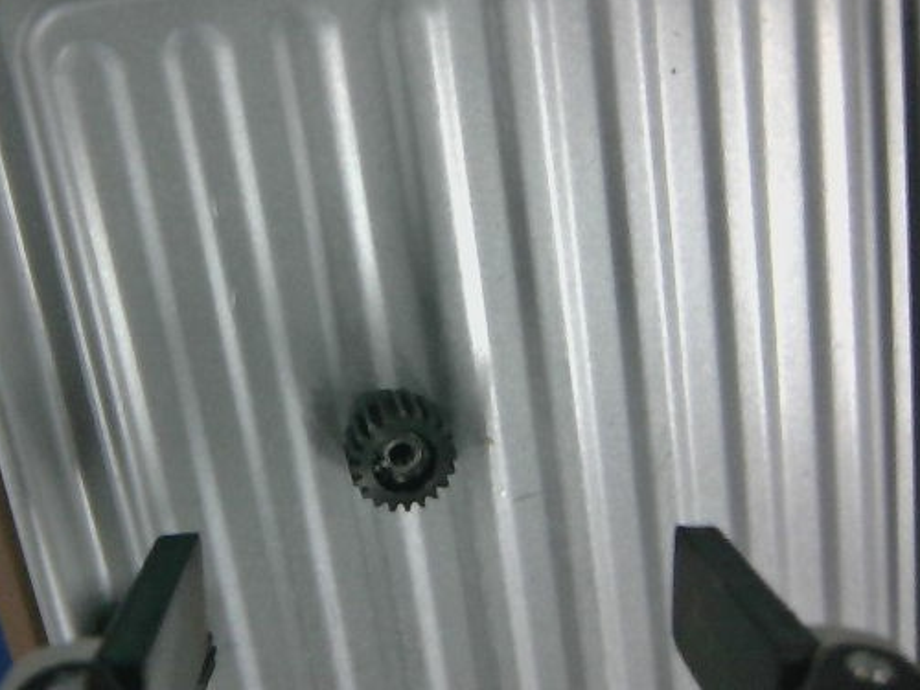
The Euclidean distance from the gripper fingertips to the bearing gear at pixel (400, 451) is 2 centimeters.
